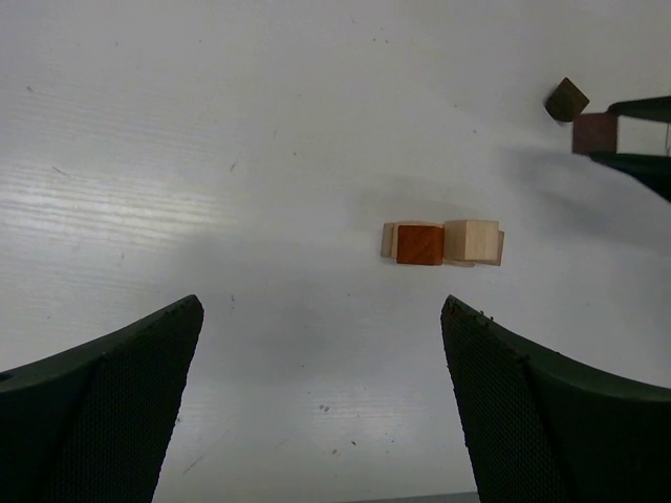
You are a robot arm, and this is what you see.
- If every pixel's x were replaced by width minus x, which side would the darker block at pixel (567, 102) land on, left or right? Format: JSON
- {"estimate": "left"}
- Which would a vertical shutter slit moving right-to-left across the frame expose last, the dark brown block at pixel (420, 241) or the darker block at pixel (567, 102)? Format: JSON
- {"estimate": "the dark brown block"}
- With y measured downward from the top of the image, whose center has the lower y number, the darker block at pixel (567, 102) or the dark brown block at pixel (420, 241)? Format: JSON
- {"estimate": "the darker block"}
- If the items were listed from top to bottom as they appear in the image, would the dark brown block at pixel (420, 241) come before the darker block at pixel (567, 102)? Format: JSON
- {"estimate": "no"}
